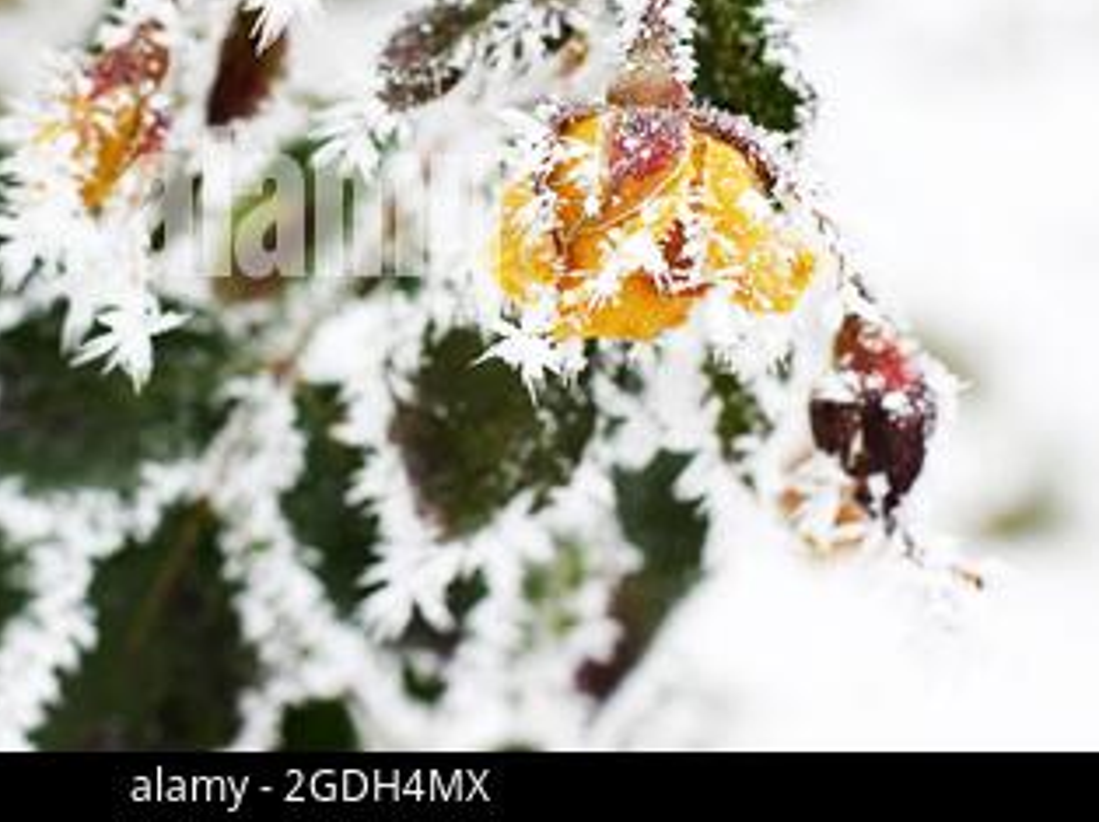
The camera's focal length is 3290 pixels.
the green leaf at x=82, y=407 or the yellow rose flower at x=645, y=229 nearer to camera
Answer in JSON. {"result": "yellow rose flower"}
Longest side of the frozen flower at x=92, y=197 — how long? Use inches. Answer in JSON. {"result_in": 1.3}
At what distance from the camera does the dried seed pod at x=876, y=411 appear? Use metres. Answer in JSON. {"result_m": 0.360}
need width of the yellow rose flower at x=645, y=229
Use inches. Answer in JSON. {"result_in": 1.2}
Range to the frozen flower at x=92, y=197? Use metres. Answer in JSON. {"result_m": 0.371}
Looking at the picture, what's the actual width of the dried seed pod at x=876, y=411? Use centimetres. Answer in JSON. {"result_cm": 1.4}
